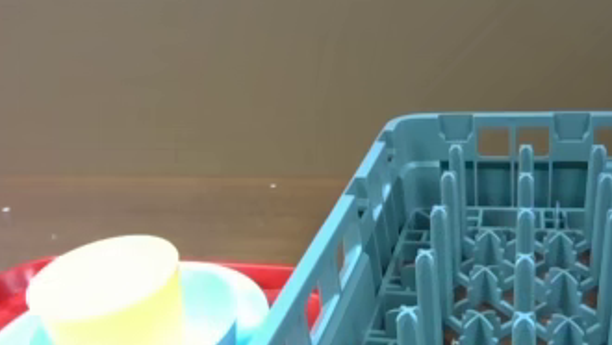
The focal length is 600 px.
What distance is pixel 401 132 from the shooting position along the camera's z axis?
49.7cm

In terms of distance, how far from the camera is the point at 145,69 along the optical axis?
691mm

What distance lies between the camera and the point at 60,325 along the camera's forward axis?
1.046 feet

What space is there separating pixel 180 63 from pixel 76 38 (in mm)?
119

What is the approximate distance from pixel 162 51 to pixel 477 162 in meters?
0.366

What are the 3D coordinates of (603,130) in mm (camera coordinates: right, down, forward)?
(246, -35, 467)

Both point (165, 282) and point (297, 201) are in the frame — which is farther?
point (297, 201)

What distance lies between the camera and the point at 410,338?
0.293 metres

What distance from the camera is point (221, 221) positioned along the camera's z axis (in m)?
0.609

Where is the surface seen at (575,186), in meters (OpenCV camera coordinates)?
(0.222, 0.011, 0.466)

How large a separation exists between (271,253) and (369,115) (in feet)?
0.608

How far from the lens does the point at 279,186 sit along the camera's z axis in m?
0.671

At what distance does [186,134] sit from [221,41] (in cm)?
11.8

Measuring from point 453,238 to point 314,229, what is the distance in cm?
17.1

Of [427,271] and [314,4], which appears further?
[314,4]

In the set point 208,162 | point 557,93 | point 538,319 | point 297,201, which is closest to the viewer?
point 538,319

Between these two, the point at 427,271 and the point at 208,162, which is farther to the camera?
the point at 208,162

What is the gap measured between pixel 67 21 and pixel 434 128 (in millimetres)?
426

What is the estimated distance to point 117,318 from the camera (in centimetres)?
31.8

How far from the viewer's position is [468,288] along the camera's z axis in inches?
16.18

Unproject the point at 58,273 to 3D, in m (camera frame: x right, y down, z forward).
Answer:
(-0.133, 0.056, 0.353)

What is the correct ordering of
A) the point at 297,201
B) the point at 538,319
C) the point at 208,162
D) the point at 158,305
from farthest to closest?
1. the point at 208,162
2. the point at 297,201
3. the point at 538,319
4. the point at 158,305

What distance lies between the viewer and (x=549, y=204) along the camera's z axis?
1.539ft
